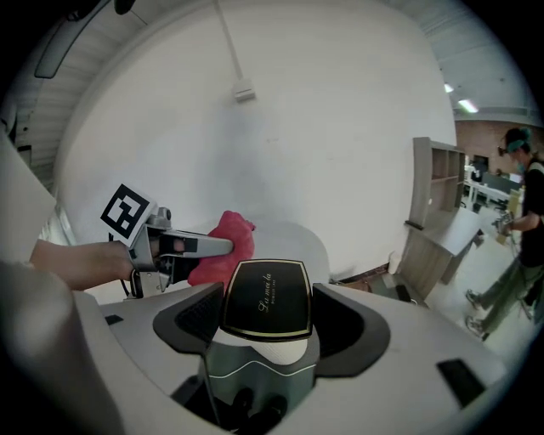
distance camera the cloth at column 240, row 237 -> The camera is 20.3 centimetres from the cloth at column 240, row 237.
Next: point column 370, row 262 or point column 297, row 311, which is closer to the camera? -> I'd say point column 297, row 311.
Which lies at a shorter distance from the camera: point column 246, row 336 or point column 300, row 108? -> Looks like point column 246, row 336.
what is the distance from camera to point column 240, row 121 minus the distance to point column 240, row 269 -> Something like 37.3 centimetres.
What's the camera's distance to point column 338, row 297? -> Looks like 7.2 centimetres.
